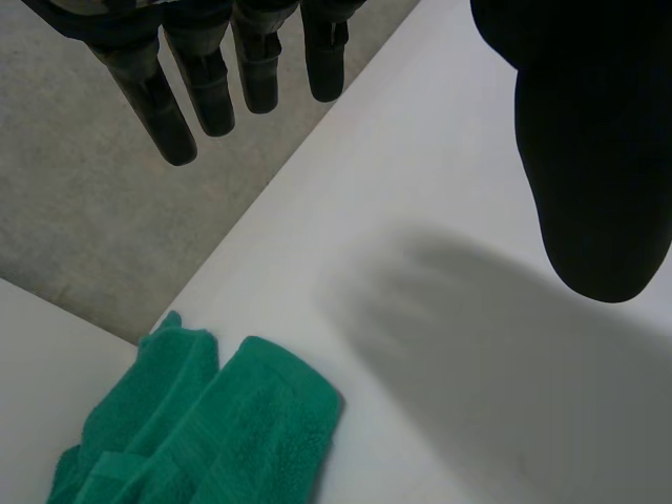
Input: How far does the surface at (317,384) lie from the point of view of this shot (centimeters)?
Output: 22.3 centimeters, roughly.
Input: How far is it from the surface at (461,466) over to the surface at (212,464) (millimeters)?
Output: Roughly 162 millimeters.
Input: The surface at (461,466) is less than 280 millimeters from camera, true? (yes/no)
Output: Yes
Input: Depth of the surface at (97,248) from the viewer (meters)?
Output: I'd say 0.606 meters.
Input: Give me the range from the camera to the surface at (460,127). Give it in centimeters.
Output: Close to 31.0 centimeters.
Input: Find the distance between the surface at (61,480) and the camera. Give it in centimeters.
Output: That's 35.2 centimeters.
